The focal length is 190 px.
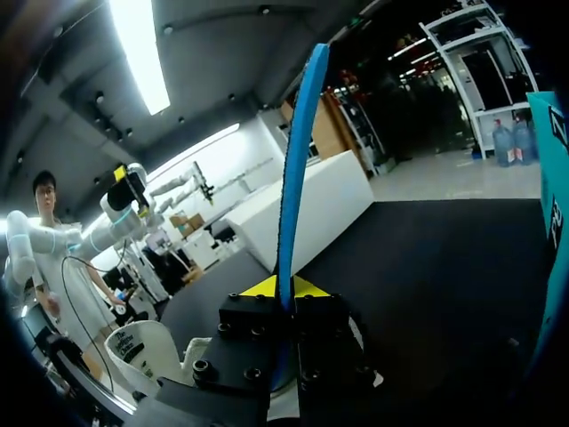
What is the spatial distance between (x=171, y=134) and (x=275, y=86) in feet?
9.66

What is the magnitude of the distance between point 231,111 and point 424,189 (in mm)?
4827

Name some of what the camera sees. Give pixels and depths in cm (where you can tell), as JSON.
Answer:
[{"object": "shoe", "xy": [156, 357]}, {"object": "insole", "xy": [293, 170], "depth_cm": 7.9}]

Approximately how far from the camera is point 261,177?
4895 mm

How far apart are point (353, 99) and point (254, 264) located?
3201 mm

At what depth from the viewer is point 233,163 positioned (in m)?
4.63

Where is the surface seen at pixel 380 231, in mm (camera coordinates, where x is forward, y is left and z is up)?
(319, -180, -42)

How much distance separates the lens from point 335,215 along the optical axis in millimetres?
385

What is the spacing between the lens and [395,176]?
251.7 cm

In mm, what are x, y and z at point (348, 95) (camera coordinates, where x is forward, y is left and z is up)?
(2642, -1068, 1921)

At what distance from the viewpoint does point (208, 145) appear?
14.403ft

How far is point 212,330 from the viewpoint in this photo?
0.971ft

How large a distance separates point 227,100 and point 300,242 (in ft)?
17.04

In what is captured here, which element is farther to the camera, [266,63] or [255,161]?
[255,161]

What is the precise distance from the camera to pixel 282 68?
3.33 m

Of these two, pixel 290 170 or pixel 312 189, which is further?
pixel 312 189

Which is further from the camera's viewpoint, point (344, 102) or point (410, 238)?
point (344, 102)

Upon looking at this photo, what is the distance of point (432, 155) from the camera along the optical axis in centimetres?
231.7
